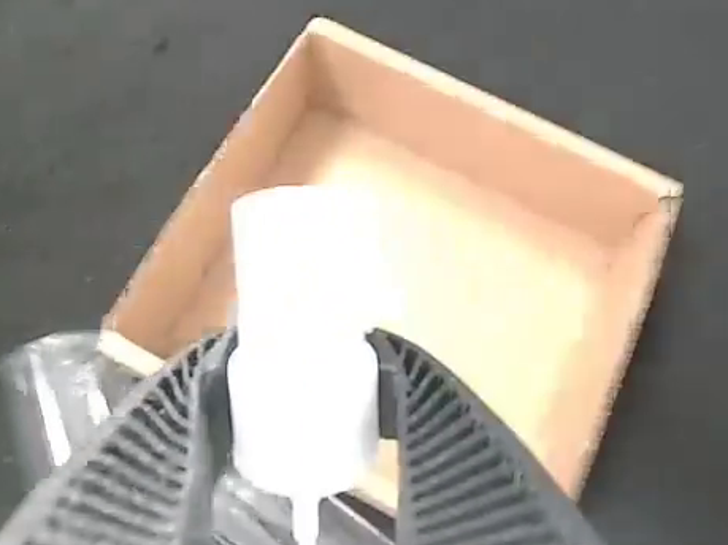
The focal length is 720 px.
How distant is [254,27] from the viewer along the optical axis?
1.145 ft

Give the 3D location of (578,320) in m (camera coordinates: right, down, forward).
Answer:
(0.088, 0.020, 0.301)

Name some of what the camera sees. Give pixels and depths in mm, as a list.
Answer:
- open cardboard box (481, 200): 319 mm

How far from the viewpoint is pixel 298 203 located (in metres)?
0.114

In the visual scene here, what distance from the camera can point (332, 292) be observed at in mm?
116

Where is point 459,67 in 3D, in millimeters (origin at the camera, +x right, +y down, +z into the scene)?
(46, -99, 345)

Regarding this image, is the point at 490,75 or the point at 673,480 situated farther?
the point at 490,75

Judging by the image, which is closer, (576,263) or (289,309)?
(289,309)

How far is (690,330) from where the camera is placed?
30.3 cm

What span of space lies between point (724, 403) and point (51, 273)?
279 mm

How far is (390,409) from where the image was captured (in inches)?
4.71

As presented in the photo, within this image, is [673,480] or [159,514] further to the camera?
[673,480]

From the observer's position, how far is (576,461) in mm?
236

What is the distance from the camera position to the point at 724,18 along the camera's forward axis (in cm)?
36.1

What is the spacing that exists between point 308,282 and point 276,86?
193 mm

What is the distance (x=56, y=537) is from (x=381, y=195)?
24.7cm

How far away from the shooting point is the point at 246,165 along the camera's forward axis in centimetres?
29.4

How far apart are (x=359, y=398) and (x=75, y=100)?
0.886ft
